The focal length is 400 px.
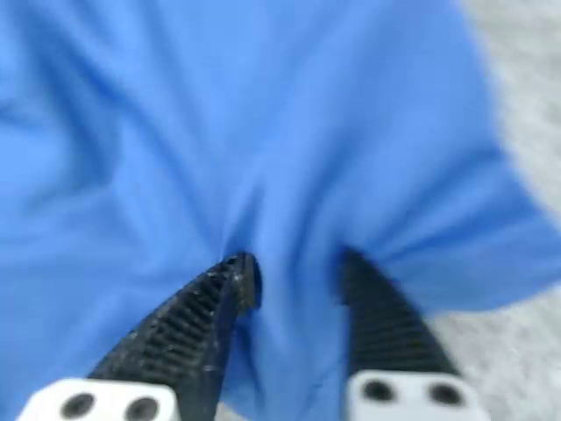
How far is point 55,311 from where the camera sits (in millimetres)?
140

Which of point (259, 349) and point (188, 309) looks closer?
point (188, 309)

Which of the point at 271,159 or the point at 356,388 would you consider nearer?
the point at 356,388

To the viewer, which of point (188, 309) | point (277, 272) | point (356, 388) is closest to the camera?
point (356, 388)

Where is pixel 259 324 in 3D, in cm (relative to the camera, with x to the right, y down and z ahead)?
(-0.5, 3.8, 12.8)

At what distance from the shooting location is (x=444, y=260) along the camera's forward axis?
11.5 centimetres

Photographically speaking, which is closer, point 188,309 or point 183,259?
point 188,309

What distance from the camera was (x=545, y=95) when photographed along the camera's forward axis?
0.334 ft

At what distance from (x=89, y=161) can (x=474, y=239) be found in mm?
119

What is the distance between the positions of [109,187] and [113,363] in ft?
0.209

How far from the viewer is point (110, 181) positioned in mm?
130

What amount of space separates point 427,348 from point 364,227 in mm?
40

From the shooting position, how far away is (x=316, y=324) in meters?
0.129

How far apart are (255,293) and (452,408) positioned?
2.62 inches

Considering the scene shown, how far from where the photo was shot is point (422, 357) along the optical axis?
8.6 centimetres

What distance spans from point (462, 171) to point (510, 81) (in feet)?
0.083

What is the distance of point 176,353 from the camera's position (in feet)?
0.292

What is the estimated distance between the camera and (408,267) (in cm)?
11.8

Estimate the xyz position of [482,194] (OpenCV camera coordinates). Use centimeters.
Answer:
(5.6, -0.3, 10.9)

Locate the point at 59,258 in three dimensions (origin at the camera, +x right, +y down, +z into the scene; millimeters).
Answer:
(-73, 18, 136)

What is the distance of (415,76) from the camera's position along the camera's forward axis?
105 millimetres

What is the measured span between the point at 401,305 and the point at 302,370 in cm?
4.8

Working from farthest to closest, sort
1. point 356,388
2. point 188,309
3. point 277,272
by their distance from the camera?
point 277,272, point 188,309, point 356,388
